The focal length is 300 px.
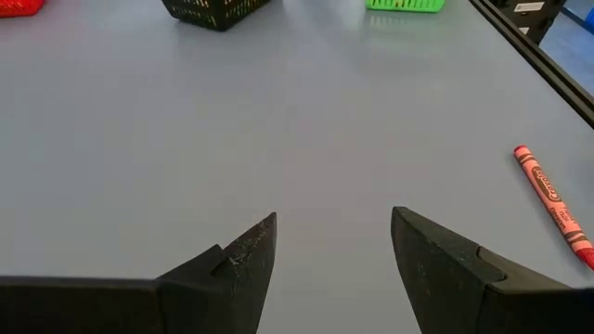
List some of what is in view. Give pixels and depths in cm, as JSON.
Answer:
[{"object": "red crayon", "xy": [554, 203], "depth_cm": 18.7}]

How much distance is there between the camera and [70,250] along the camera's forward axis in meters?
0.185

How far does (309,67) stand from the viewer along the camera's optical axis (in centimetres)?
30.5

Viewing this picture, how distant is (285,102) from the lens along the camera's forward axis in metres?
0.270

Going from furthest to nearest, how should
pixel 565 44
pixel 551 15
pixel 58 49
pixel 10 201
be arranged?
pixel 565 44
pixel 551 15
pixel 58 49
pixel 10 201

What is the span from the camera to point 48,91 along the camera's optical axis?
0.294m

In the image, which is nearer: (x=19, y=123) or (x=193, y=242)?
(x=193, y=242)

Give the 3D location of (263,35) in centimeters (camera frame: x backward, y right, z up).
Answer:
(-35.0, -4.3, 15.7)

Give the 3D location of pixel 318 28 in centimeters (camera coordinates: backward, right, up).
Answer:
(-35.7, 2.3, 16.9)

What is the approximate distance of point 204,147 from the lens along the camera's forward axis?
0.779 feet

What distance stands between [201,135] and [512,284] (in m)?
0.231

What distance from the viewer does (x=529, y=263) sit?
0.559ft

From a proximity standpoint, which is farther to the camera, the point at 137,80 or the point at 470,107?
the point at 137,80

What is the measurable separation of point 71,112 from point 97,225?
0.139 meters

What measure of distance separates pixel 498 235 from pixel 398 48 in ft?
0.727

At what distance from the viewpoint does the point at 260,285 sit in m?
0.084

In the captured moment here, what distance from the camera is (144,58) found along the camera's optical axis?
32.6cm

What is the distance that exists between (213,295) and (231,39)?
34.5 centimetres
